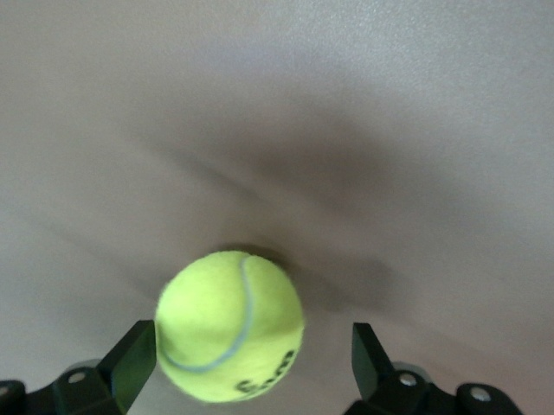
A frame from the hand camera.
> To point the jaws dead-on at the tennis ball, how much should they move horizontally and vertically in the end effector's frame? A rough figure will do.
1 cm to the left and 2 cm up
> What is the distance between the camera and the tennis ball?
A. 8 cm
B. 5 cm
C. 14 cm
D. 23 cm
C. 14 cm
